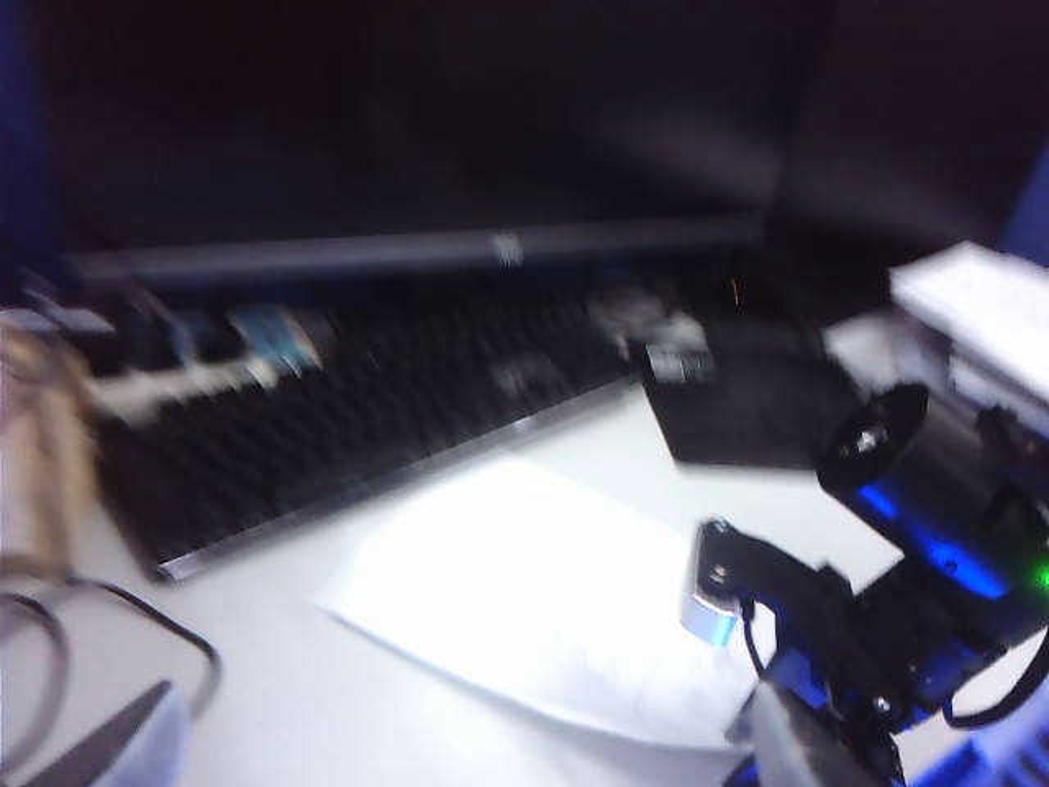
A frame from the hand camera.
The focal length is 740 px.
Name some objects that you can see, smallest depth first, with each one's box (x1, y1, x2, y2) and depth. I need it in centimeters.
1. black computer monitor: [16, 0, 831, 289], 45.9 cm
2. black keyboard: [100, 298, 628, 580], 47.7 cm
3. white paper sheet: [318, 457, 754, 749], 50.8 cm
4. black computer monitor: [770, 0, 1049, 285], 76.7 cm

